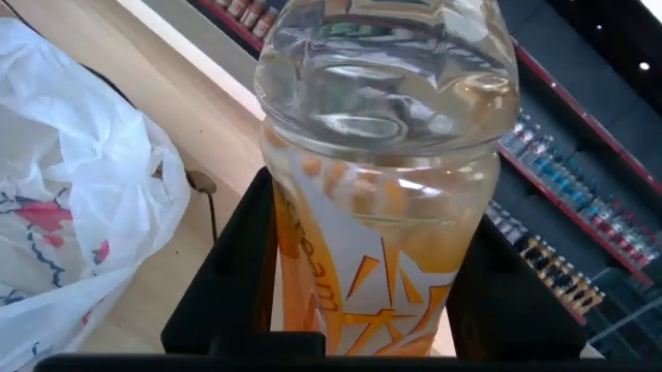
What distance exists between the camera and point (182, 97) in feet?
1.607

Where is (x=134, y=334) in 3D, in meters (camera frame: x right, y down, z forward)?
(-0.162, 0.126, 0.281)

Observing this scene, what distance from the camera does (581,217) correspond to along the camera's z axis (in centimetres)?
162.4

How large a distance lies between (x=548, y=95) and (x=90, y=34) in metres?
1.657

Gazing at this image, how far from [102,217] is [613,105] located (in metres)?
1.908

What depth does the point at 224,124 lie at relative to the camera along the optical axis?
49.5cm

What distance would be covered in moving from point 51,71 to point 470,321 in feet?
1.270

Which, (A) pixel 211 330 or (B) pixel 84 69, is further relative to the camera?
(B) pixel 84 69

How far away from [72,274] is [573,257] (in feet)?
7.084

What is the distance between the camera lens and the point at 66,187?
32.2 centimetres

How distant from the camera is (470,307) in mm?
81

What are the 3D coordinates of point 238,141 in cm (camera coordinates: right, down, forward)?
(-13.4, -6.3, 50.0)

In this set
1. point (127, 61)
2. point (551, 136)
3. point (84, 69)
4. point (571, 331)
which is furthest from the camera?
point (551, 136)

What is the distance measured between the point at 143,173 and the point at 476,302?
340 millimetres

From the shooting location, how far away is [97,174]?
1.084ft

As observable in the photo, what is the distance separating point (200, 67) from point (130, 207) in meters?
0.160

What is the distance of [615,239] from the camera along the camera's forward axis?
5.450 feet

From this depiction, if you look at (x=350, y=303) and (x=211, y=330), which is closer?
(x=211, y=330)

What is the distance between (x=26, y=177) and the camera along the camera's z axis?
312 mm

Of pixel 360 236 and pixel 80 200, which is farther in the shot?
pixel 80 200

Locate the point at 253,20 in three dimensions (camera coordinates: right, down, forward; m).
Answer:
(-0.360, -0.779, 1.611)

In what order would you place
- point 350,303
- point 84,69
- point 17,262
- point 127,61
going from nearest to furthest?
1. point 350,303
2. point 17,262
3. point 84,69
4. point 127,61

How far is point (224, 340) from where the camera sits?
62mm
